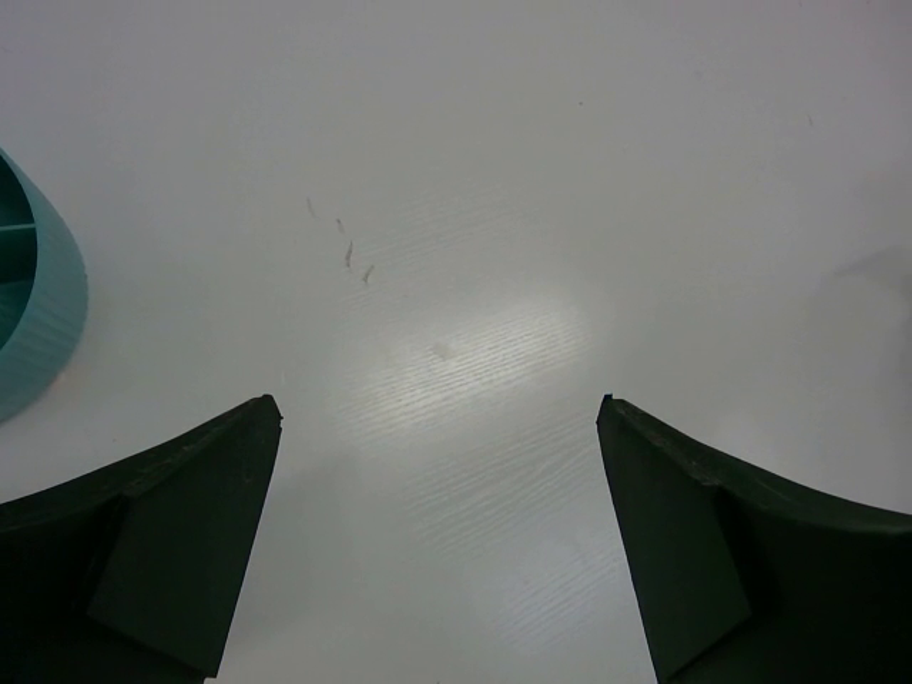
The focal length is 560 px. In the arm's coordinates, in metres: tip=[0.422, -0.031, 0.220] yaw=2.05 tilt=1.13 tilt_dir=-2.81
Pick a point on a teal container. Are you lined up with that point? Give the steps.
Teal container: pixel (43, 271)
Spot straight below the gripper: (352, 450)
Gap right in the picture ≈ -0.139 m
Gap up in the picture ≈ 0.067 m
Picture right, in the arm's axes = (cos(yaw), sin(yaw)) = (cos(2.05), sin(2.05)) = (-0.461, 0.887)
Picture up, in the arm's axes = (-sin(yaw), cos(yaw)) = (-0.887, -0.461)
Move = gap right × picture right + gap up × picture up = -0.139 × (-0.461, 0.887) + 0.067 × (-0.887, -0.461) = (0.005, -0.154) m
Target = tip + move = (0.422, -0.031) + (0.005, -0.154) = (0.427, -0.185) m
Distance to move = √(0.005² + (-0.154)²) = 0.154 m
Lined up (within 0.02 m)? 0.154 ≥ 0.02, so no
